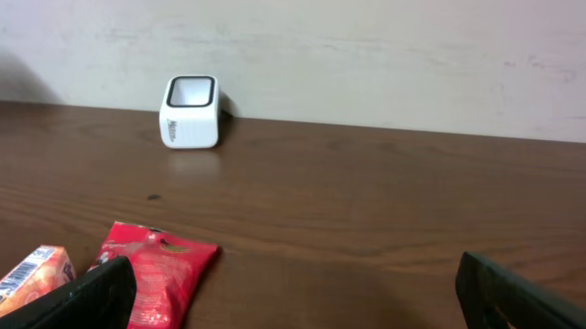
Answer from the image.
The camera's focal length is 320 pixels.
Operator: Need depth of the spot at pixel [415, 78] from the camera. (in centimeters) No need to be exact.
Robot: 55 centimeters.
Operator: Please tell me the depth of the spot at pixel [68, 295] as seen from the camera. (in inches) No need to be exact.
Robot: 3 inches.
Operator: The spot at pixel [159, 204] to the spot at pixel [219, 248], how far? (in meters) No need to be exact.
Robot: 0.11 meters.
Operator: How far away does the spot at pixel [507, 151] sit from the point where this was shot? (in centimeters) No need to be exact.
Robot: 53 centimeters.
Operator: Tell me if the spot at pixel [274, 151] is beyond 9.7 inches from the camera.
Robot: Yes.
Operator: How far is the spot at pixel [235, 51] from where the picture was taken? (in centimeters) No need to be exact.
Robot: 56 centimeters.
